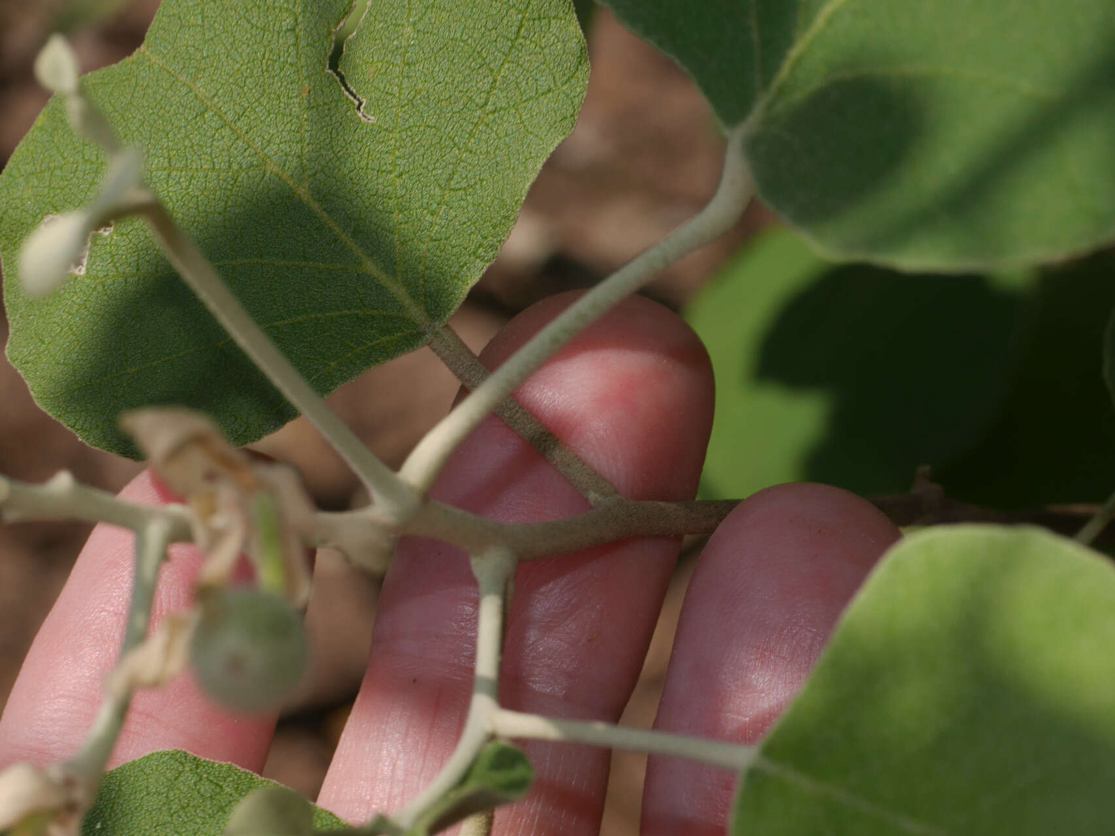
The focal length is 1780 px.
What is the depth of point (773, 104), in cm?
12.2
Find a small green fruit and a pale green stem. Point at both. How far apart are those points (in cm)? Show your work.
Small green fruit: pixel (248, 649), depth ≈ 10.3 cm
Pale green stem: pixel (581, 318), depth ≈ 12.8 cm
Offset across the image ≈ 3.0 cm
Depth offset = 12.8 - 10.3 = 2.5 cm
Straight-line distance = √(offset across the image² + depth offset²) = √(3.0² + 2.5²) = 3.9 cm
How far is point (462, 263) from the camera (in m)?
0.147
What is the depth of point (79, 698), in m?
0.169
